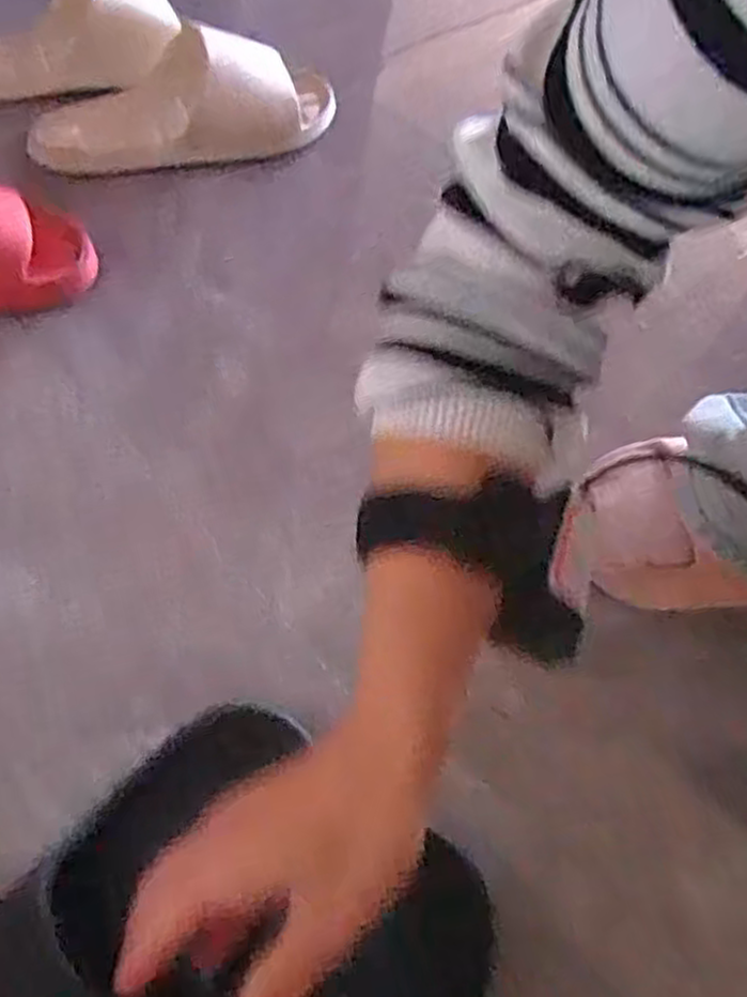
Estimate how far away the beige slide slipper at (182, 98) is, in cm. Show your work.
Edges: (28, 130), (335, 100)
Actual size across the line of sight: about 27.2 cm
Apparent size = sqrt((335 - 28)^2 + (130 - 100)^2) = 308 px
Focal length: about 770 px
Depth = focal length * actual size / apparent size = 770 * 27.2 / 308 = 68.0 cm
